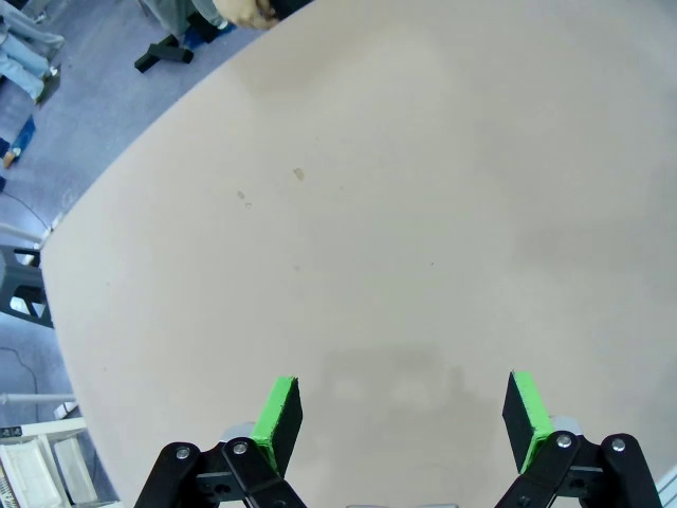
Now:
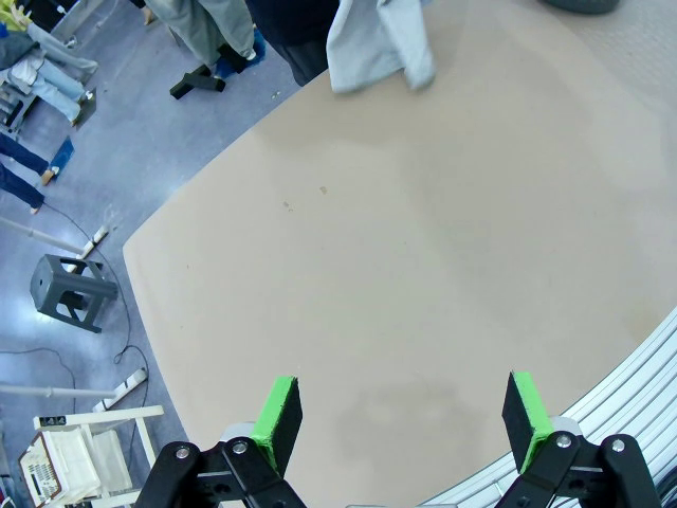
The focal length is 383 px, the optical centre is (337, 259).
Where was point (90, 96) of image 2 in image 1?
[54, 73]
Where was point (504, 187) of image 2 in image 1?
[580, 182]
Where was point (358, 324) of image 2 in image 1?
[354, 392]
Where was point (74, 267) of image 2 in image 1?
[32, 258]
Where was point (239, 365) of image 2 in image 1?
[179, 434]
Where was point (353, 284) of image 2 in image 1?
[347, 328]
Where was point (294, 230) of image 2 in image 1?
[253, 236]
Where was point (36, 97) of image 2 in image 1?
[3, 76]
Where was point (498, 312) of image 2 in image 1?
[573, 378]
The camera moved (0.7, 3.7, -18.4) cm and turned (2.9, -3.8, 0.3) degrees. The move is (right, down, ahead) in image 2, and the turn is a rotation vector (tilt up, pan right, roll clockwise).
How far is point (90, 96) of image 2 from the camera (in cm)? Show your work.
Match in image 1: (54, 73)
Lens distortion: too large to triangulate
Depth by eye ≈ 257.0 cm
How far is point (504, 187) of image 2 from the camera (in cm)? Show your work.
Match in image 1: (580, 182)
Lens distortion: too large to triangulate
Depth by eye ≈ 43.0 cm
